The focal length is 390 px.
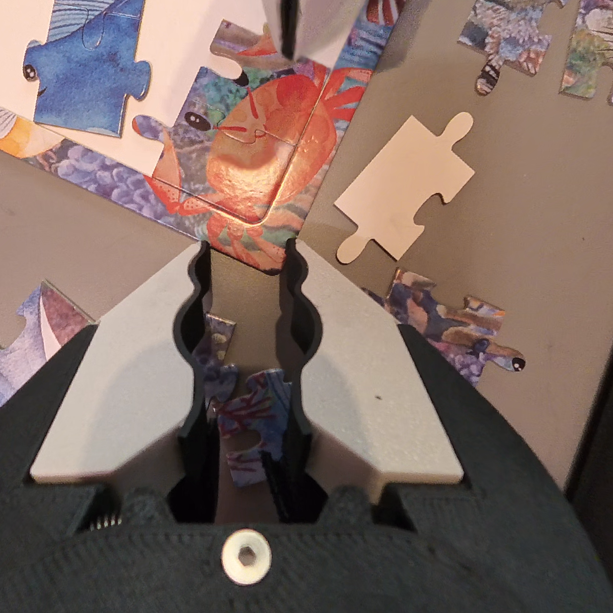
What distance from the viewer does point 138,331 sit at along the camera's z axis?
0.087m

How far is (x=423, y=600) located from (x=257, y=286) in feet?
0.382

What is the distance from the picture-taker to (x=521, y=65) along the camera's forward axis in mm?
166

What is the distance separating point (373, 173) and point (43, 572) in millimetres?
153

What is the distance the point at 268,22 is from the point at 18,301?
0.147m

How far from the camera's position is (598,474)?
6.70 inches

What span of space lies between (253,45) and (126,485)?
15.8 cm

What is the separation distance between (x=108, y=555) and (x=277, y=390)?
4.30 inches

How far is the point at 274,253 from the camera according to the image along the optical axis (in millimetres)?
153

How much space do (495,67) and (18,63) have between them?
7.41 inches

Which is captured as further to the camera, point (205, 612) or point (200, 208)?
point (200, 208)

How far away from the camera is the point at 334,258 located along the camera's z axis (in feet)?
0.519

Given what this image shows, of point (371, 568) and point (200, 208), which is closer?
point (371, 568)

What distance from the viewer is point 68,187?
0.138 meters

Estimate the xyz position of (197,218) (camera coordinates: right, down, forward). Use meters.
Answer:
(-0.043, -0.035, 0.147)

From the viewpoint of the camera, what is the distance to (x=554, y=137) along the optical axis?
0.558 feet

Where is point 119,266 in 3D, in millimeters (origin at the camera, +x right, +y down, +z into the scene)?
(-74, -16, 143)

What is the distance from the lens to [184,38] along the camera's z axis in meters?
0.142

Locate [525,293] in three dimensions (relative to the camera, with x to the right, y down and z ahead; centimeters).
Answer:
(8.6, -0.6, 17.2)

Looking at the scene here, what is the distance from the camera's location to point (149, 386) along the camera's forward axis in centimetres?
7.5
